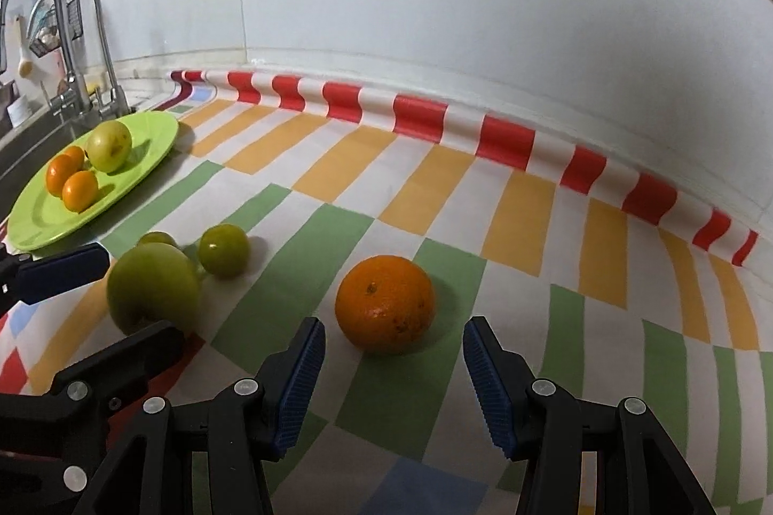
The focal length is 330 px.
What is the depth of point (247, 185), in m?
0.220
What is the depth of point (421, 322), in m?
0.124
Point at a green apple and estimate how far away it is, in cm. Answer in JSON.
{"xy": [153, 283], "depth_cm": 10.6}
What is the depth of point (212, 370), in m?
0.124
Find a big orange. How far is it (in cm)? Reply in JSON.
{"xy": [384, 300], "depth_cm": 12.2}
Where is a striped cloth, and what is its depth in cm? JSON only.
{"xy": [613, 307], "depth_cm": 16.1}
